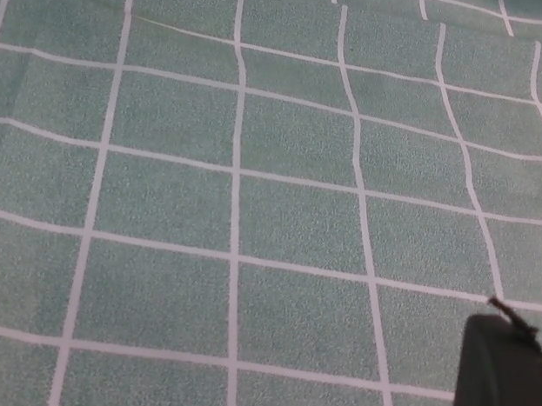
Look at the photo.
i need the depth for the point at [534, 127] Estimated at 0.369m.
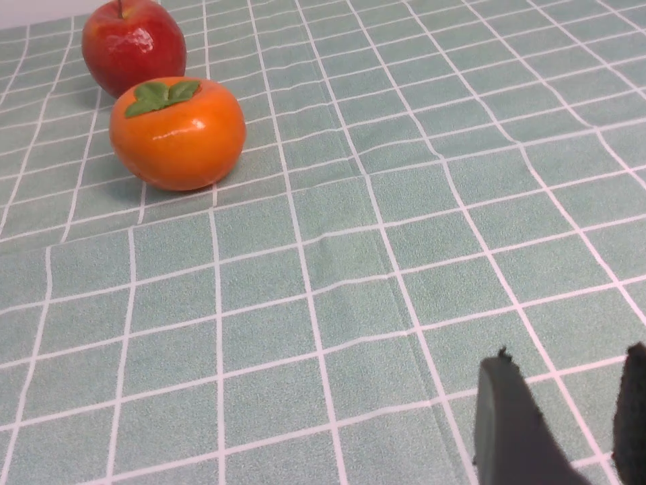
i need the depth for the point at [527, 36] Estimated at 0.495m.
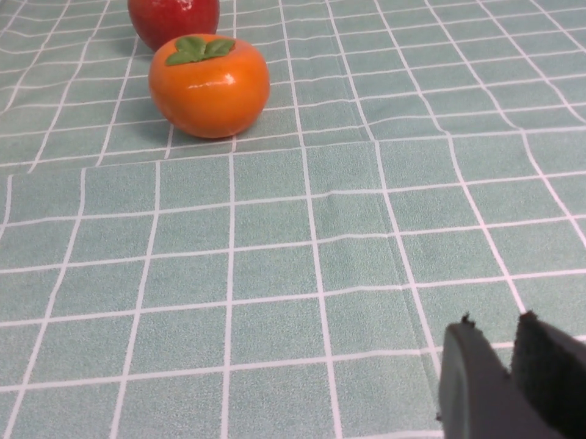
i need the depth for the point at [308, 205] Estimated at 0.343m.
